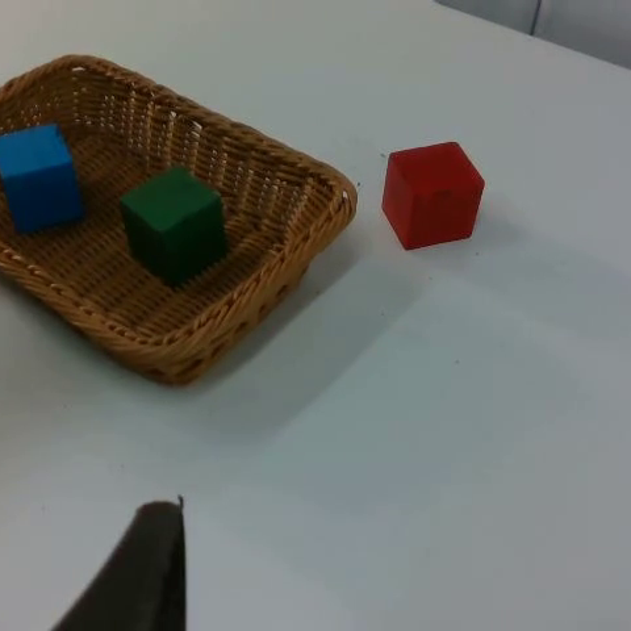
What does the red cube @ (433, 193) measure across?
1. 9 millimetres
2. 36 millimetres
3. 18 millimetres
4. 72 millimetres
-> 4
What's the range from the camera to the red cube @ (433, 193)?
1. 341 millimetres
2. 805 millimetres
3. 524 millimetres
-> 3
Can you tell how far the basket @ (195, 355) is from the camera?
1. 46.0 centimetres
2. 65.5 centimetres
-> 1
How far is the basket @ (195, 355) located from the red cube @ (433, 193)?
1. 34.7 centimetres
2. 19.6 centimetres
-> 2
